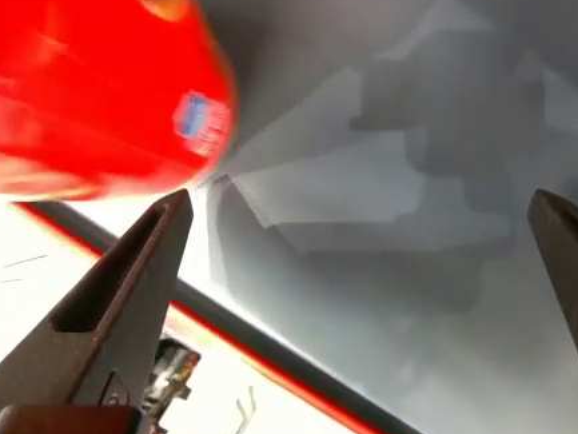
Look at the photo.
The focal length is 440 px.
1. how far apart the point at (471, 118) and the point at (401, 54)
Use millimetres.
32 millimetres.
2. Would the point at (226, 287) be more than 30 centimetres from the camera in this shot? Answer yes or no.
No.
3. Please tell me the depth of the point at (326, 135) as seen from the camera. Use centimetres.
14.1 centimetres.
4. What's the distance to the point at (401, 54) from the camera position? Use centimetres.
14.0 centimetres.
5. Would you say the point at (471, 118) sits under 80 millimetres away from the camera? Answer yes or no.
No.
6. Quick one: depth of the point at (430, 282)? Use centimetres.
14.4 centimetres.
